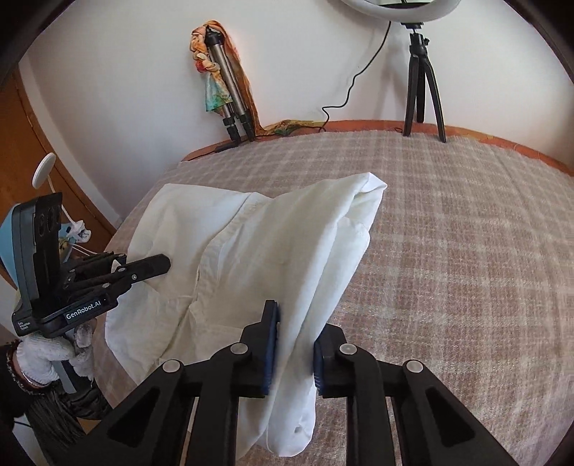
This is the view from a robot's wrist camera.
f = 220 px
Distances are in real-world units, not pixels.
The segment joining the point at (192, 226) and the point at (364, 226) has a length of 14.5 cm.
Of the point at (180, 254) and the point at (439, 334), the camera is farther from the point at (180, 254).
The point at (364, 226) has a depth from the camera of 11.4 cm.
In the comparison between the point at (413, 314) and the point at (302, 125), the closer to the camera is the point at (413, 314).
